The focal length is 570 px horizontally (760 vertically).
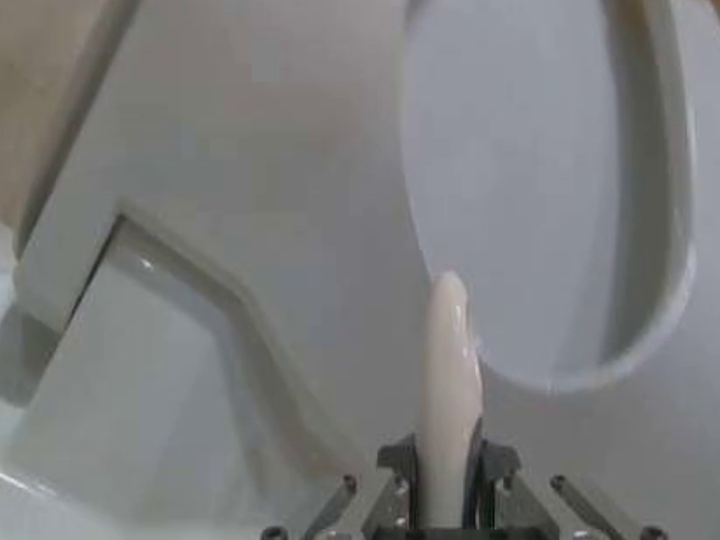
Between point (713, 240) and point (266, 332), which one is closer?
point (266, 332)

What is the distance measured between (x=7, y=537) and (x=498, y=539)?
0.17 m

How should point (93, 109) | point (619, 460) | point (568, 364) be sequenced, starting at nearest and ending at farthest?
point (93, 109)
point (619, 460)
point (568, 364)

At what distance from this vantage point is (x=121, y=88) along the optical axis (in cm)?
23.0

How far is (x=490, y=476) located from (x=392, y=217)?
0.354ft

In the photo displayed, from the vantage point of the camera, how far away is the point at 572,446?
0.28 metres

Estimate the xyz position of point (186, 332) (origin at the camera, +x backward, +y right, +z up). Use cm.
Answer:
(-24.3, -7.1, -1.9)

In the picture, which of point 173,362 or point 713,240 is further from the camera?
point 713,240

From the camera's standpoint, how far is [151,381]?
238mm

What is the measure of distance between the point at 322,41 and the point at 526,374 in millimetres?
153

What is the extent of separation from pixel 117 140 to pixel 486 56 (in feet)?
0.77

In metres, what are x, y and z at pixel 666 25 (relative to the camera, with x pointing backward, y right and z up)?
(-0.379, 0.217, 0.131)

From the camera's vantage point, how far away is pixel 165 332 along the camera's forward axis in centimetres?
24.0

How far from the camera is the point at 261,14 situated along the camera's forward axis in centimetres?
24.1

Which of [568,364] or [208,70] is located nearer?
[208,70]

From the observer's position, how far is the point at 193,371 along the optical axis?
24.4 cm

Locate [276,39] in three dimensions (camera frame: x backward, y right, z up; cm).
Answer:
(-24.3, -3.4, 7.2)

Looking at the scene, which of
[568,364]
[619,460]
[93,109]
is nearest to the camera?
[93,109]

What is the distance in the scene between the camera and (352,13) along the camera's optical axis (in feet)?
0.83

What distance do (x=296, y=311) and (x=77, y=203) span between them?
8.8 centimetres

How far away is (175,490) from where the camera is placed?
0.800ft

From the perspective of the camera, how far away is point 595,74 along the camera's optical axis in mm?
401

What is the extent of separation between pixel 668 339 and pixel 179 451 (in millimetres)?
256
